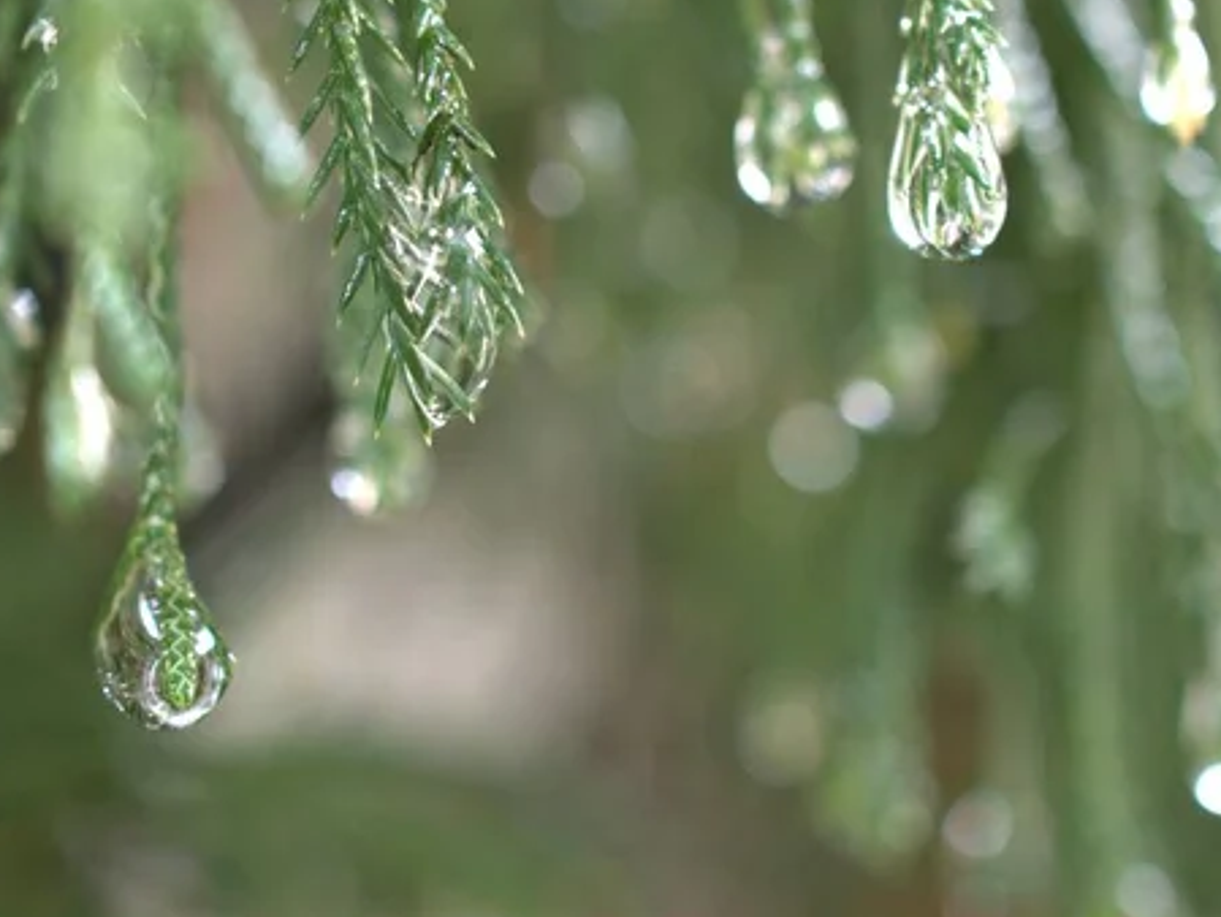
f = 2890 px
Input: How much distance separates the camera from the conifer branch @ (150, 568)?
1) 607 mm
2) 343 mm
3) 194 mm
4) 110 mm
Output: 4) 110 mm
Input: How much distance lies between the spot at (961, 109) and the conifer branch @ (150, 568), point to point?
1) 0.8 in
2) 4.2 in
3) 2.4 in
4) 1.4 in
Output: 4) 1.4 in
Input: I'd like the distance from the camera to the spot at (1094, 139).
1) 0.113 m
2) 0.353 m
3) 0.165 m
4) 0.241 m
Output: 3) 0.165 m
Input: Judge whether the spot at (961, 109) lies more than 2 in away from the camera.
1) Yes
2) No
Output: 1) Yes
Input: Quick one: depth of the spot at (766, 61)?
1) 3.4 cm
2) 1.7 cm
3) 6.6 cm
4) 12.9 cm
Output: 4) 12.9 cm
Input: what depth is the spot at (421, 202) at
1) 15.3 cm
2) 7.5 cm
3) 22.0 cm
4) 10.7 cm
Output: 4) 10.7 cm
